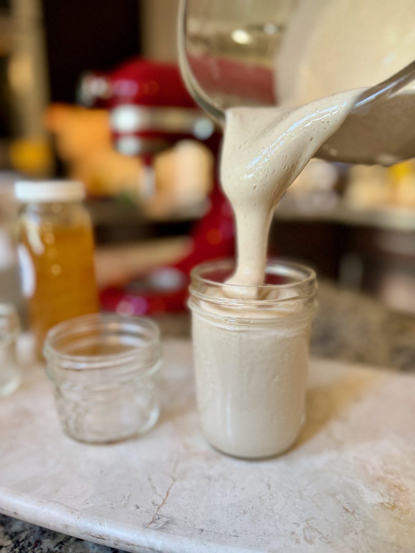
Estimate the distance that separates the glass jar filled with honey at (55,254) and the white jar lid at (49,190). 1.8 inches
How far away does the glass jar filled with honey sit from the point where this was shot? 16.3 inches
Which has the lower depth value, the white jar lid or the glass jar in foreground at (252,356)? the glass jar in foreground
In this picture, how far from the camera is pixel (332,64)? 15.0 inches
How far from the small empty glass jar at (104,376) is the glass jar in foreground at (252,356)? 4.1 inches
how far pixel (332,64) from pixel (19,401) 11.7 inches
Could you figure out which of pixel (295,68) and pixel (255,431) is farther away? pixel (295,68)
